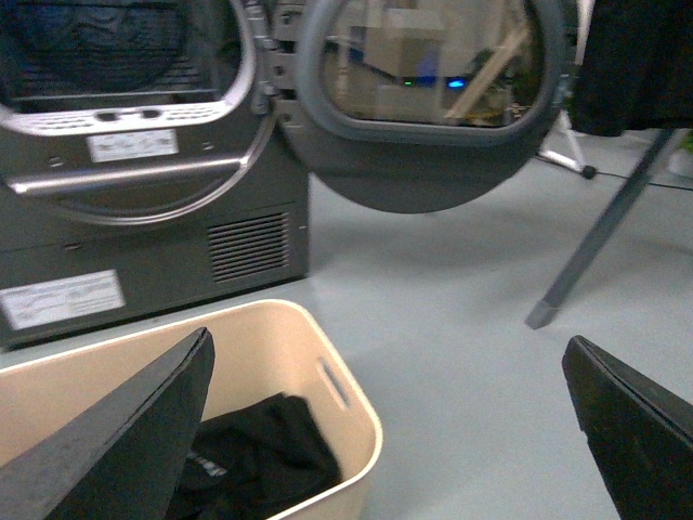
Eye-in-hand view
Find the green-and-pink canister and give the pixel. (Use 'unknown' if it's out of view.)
unknown
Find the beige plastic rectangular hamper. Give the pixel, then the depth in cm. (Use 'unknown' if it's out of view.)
x=351, y=417, 46.8 centimetres
